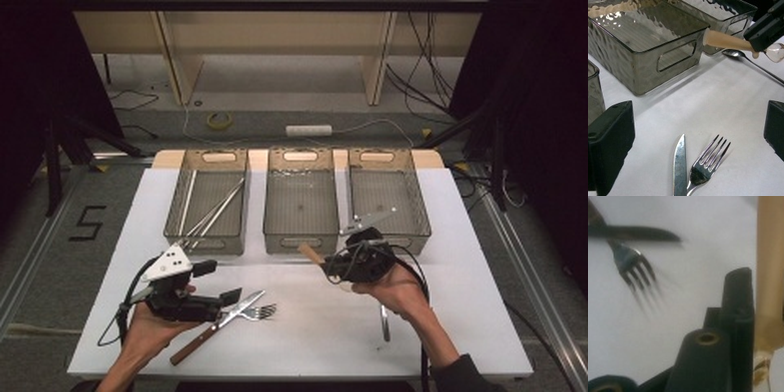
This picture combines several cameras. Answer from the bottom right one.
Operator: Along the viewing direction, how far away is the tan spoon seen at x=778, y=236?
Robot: Around 9.2 centimetres.
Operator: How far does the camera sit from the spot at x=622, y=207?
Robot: Roughly 28.4 centimetres from the viewpoint.
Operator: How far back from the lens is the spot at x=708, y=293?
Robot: Somewhere near 22.1 centimetres.
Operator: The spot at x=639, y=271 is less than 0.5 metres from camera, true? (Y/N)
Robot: Y
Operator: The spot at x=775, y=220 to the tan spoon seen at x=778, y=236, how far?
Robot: About 0.7 centimetres, straight-line.
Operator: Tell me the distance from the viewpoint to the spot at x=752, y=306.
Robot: Around 7.9 centimetres.
